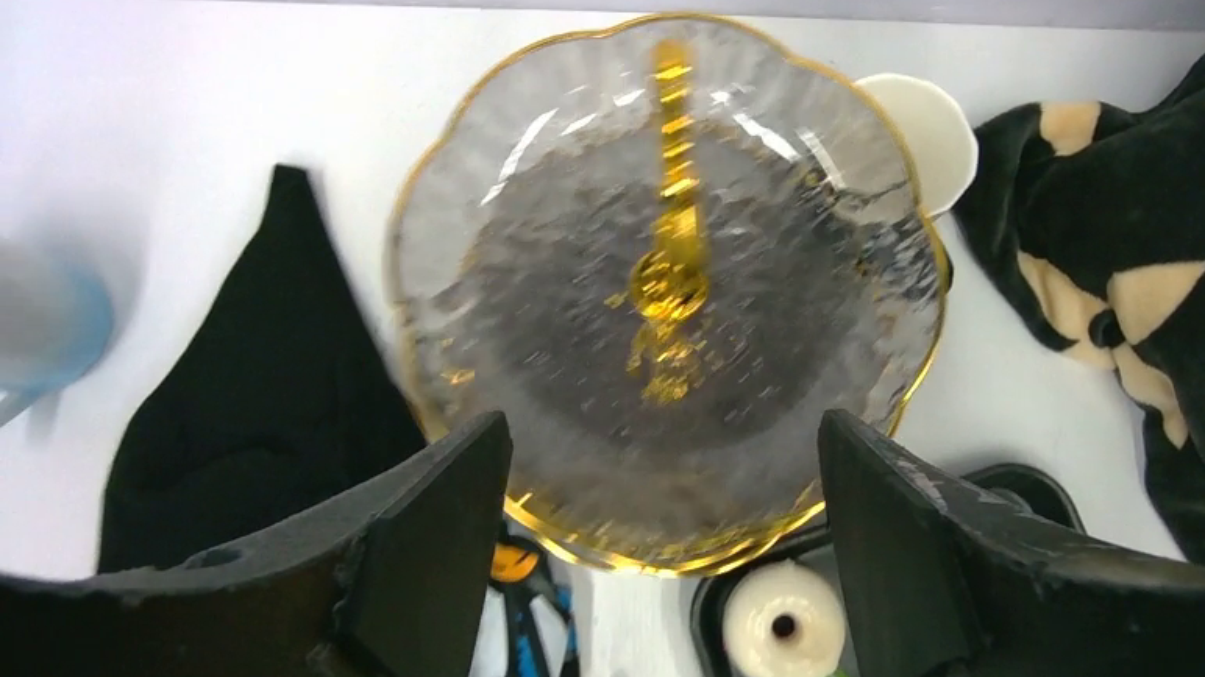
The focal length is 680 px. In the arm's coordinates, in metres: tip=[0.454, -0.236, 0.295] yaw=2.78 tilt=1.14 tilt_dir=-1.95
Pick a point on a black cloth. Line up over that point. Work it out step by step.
Black cloth: pixel (273, 423)
Going straight down, the gripper lands at: (652, 483)
Offset right in the picture ≈ -0.220 m
Offset up in the picture ≈ 0.033 m
Picture right, in the arm's axes = (cos(yaw), sin(yaw)) = (cos(2.78), sin(2.78)) = (-0.935, 0.354)
Picture up, in the arm's axes = (-sin(yaw), cos(yaw)) = (-0.354, -0.935)
Move = offset right × picture right + offset up × picture up = -0.220 × (-0.935, 0.354) + 0.033 × (-0.354, -0.935) = (0.194, -0.109) m
New position = tip + move = (0.454, -0.236) + (0.194, -0.109) = (0.648, -0.345) m
Length of the move = √(0.194² + (-0.109)²) = 0.223 m
Lined up to begin with (within 0.02 m)? 0.223 ≥ 0.02, so no
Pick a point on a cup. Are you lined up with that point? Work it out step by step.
Cup: pixel (926, 113)
Going straight down, the gripper lands at: (652, 483)
Offset right in the picture ≈ 0.147 m
Offset up in the picture ≈ 0.189 m
Picture right, in the arm's axes = (cos(yaw), sin(yaw)) = (cos(2.78), sin(2.78)) = (-0.935, 0.354)
Picture up, in the arm's axes = (-sin(yaw), cos(yaw)) = (-0.354, -0.935)
Move = offset right × picture right + offset up × picture up = 0.147 × (-0.935, 0.354) + 0.189 × (-0.354, -0.935) = (-0.204, -0.125) m
New position = tip + move = (0.454, -0.236) + (-0.204, -0.125) = (0.250, -0.361) m
Length of the move = √((-0.204)² + (-0.125)²) = 0.239 m
Lined up (within 0.02 m)? 0.239 ≥ 0.02, so no
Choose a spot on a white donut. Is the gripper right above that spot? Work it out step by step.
White donut: pixel (784, 620)
Going straight down, the gripper lands at: (652, 483)
Offset right in the picture ≈ 0.075 m
Offset up in the picture ≈ -0.079 m
Picture right, in the arm's axes = (cos(yaw), sin(yaw)) = (cos(2.78), sin(2.78)) = (-0.935, 0.354)
Picture up, in the arm's axes = (-sin(yaw), cos(yaw)) = (-0.354, -0.935)
Move = offset right × picture right + offset up × picture up = 0.075 × (-0.935, 0.354) + (-0.079) × (-0.354, -0.935) = (-0.042, 0.100) m
New position = tip + move = (0.454, -0.236) + (-0.042, 0.100) = (0.412, -0.136) m
Length of the move = √((-0.042)² + 0.100²) = 0.108 m
Lined up (within 0.02 m)? 0.108 ≥ 0.02, so no
